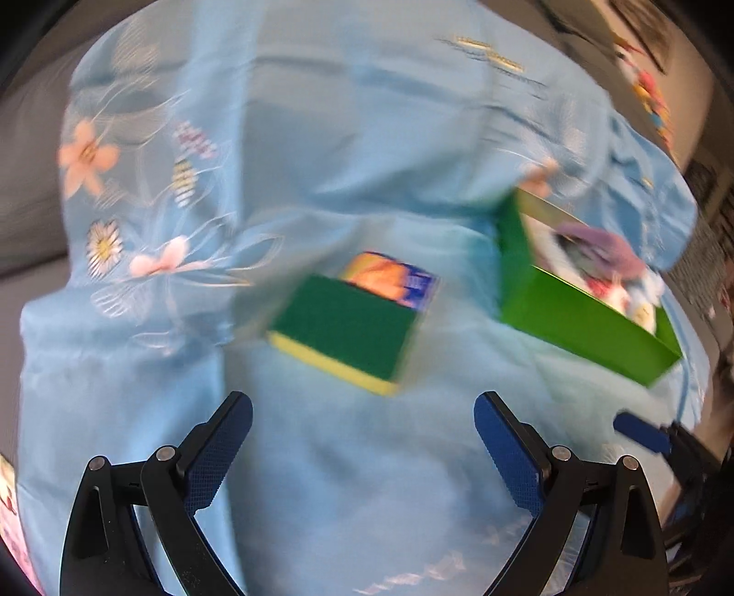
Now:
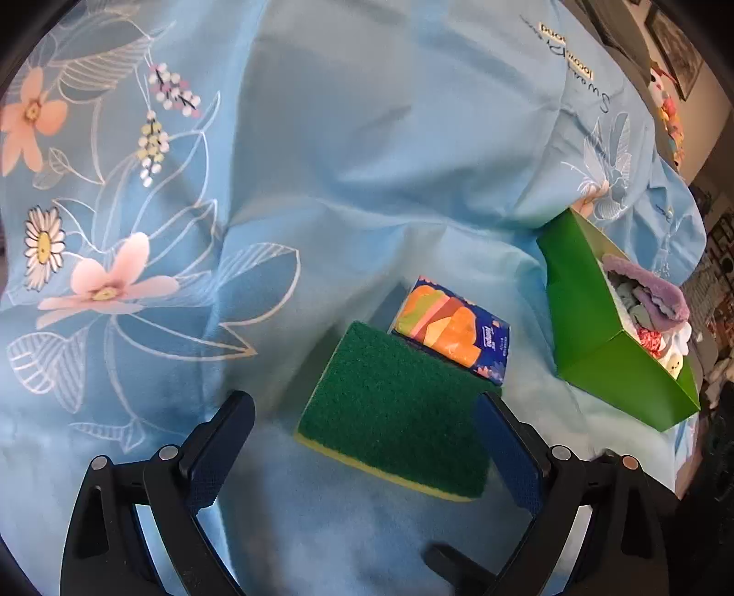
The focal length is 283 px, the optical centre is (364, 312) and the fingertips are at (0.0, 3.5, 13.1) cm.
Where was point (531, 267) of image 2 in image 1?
[478, 240]
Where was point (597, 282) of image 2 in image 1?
[528, 239]
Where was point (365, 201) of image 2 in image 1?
[335, 206]
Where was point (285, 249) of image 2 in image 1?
[275, 236]
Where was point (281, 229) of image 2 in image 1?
[276, 227]
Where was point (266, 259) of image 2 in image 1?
[260, 241]
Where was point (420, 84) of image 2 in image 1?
[361, 114]
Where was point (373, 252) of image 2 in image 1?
[338, 237]
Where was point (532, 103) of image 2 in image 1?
[454, 108]
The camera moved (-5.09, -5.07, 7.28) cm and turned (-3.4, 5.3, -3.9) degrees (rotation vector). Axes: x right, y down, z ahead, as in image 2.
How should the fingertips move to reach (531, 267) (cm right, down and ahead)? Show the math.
Match in image 1: (478, 240)
Lens distortion: too large to triangulate
Depth by eye ≈ 23.7 cm
Right of the camera ≈ 16.3 cm
Down from the camera ≈ -4.4 cm
From the fingertips = (right, down, depth) - fingertips = (16.3, -4.4, 23.7) - (0.0, 3.5, 13.1) = (16.3, -7.9, 10.6) cm
If I closed now, would that point be between the fingertips? no
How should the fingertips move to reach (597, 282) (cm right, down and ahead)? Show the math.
Match in image 1: (528, 239)
Lens distortion: too large to triangulate
Depth by eye ≈ 17.0 cm
Right of the camera ≈ 18.9 cm
Down from the camera ≈ -2.4 cm
From the fingertips = (right, down, depth) - fingertips = (18.9, -2.4, 17.0) - (0.0, 3.5, 13.1) = (18.9, -5.9, 3.9) cm
If I closed now, would that point be between the fingertips? no
